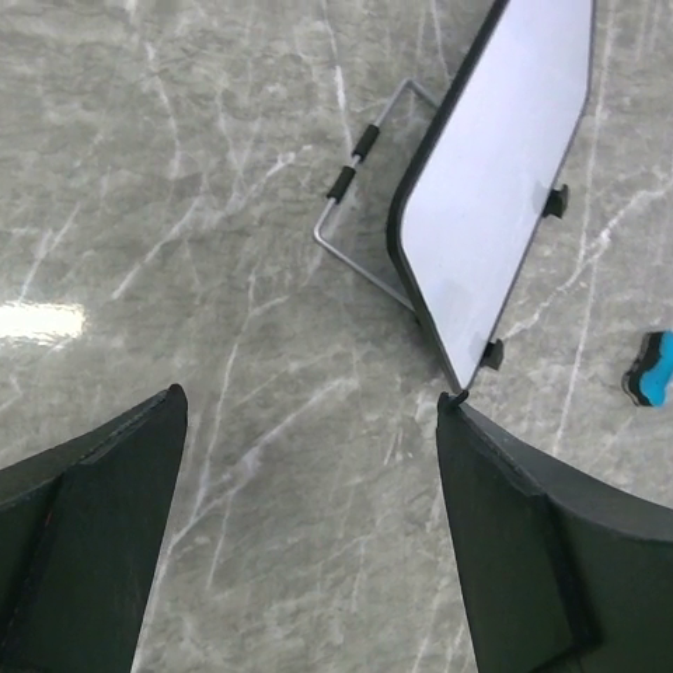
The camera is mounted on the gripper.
Where along the depth axis is the blue eraser, counting from the camera?
A: 0.350 meters B: 0.501 meters C: 0.244 meters D: 0.718 meters
B

Wider than 0.02 meters? I mean the blue eraser.
A: No B: Yes
B

